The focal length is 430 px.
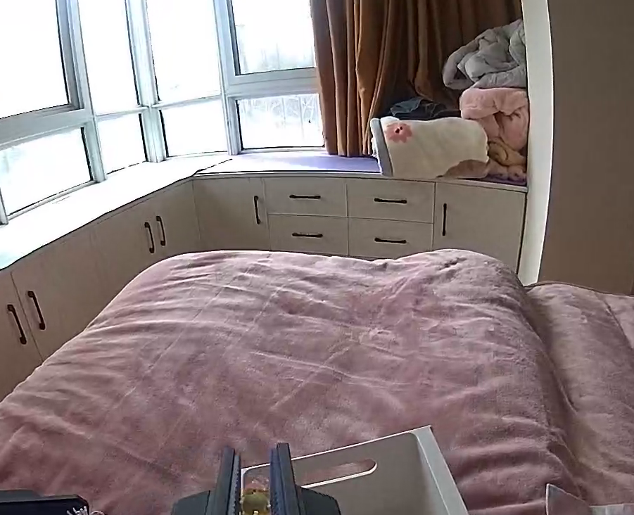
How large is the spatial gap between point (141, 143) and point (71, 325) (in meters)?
1.67

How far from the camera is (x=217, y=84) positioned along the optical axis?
7.888 feet

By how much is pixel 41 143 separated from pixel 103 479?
1927 millimetres

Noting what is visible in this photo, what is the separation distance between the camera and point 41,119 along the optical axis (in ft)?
5.59

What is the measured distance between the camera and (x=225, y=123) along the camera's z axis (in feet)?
7.95

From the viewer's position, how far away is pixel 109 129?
7.367 ft

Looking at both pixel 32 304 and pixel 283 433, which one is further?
pixel 32 304

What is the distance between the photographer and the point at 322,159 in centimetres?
204.9

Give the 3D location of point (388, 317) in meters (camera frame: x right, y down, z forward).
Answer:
(0.118, 0.095, 0.697)

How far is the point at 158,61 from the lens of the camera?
242.5 cm

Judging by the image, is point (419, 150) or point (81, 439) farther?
point (419, 150)

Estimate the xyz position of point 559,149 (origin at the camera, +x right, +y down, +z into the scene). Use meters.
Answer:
(0.762, -0.374, 1.186)

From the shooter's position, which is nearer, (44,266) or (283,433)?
(283,433)

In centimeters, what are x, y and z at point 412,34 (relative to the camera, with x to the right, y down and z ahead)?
(48.3, -109.3, 186.1)

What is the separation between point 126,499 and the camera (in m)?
0.39

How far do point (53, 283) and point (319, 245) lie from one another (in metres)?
1.10

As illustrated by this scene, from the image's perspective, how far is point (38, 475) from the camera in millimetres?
409

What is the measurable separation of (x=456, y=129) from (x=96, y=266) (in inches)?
55.64

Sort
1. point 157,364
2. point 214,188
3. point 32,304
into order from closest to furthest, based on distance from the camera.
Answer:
1. point 157,364
2. point 32,304
3. point 214,188

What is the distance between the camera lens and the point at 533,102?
55.43 inches

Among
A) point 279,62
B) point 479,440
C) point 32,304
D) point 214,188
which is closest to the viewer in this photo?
point 479,440

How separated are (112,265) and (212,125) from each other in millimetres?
1372

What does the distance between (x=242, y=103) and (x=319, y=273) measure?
186.3 centimetres
